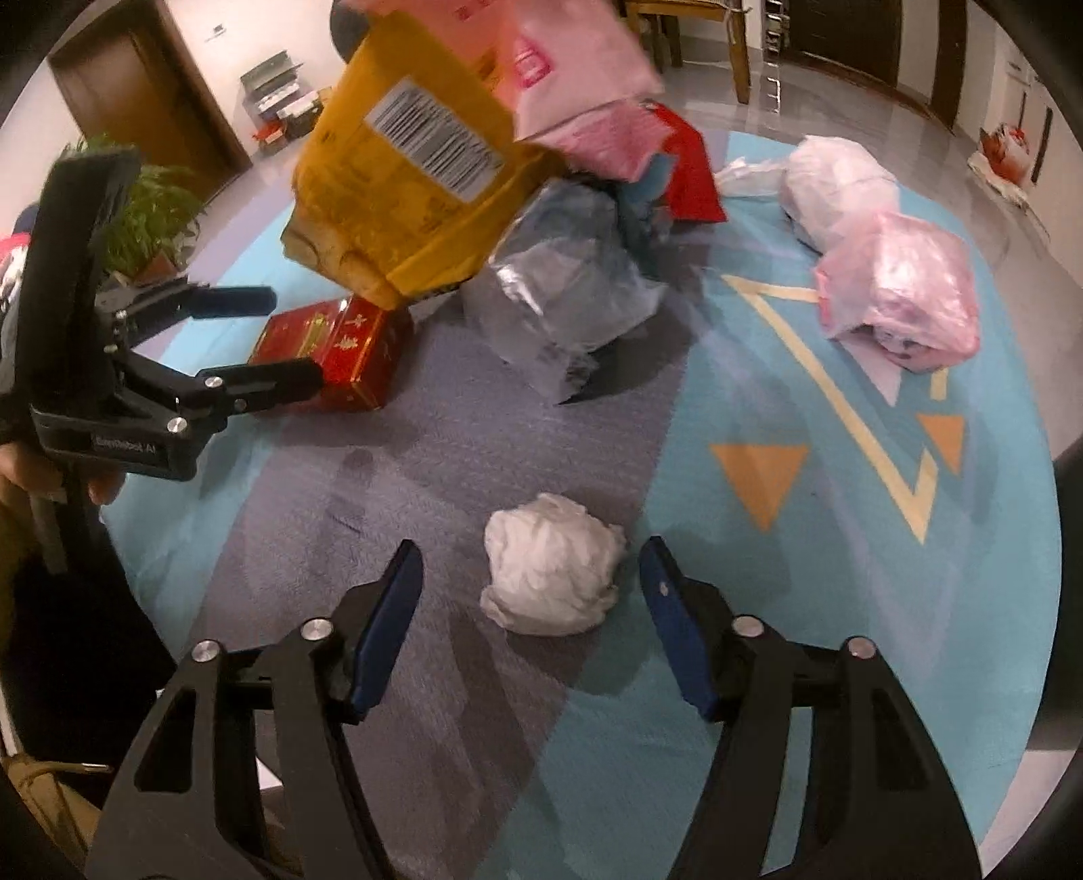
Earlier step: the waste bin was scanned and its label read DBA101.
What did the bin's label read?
DBA101

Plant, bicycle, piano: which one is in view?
Plant

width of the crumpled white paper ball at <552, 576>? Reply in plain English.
Close to 3.5 centimetres.

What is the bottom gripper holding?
Nothing yet; its jaws are open.

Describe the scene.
A round table with a blue and grey patterned cover holds a crumpled white ball, a red box and several crumpled bags and wrappers. Two black grippers reach in, one from the bottom and one from the left. Behind the table are a tiled floor, brown doors and a green plant.

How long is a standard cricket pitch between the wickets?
A standard cricket pitch is about 20 metres (22 yards) long between the wickets.

